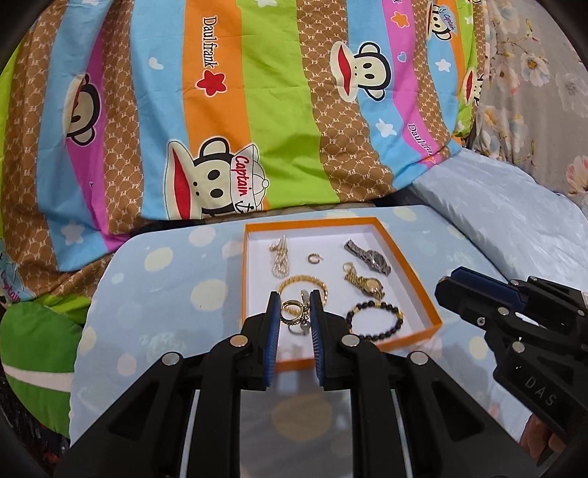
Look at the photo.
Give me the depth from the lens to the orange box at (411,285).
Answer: approximately 0.258m
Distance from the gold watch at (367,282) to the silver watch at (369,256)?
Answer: approximately 0.047m
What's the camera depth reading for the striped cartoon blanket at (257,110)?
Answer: approximately 0.421m
